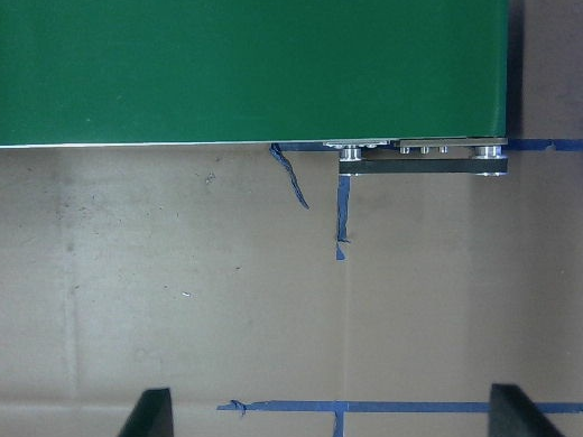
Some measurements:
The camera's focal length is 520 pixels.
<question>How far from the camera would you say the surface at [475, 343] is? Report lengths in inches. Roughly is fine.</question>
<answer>19 in.</answer>
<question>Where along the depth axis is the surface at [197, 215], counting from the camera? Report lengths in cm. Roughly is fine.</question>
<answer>46 cm.</answer>
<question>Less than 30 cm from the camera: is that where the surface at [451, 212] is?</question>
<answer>Nope.</answer>
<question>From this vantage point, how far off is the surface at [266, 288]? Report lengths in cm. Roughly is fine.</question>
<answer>47 cm.</answer>
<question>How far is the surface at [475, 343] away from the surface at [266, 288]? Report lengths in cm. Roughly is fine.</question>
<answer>20 cm.</answer>
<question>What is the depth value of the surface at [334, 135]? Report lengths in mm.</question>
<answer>379 mm.</answer>
